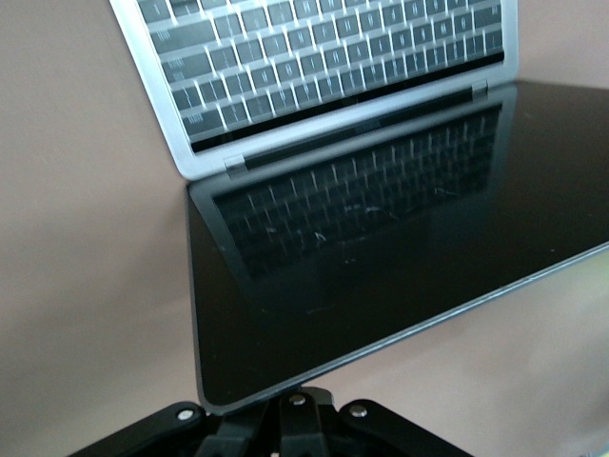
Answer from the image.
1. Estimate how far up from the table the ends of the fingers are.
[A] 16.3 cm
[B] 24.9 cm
[A]
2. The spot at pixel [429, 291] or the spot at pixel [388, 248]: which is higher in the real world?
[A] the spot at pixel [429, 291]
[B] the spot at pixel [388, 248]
[A]
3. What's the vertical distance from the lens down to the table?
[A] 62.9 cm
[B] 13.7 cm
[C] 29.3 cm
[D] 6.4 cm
[C]
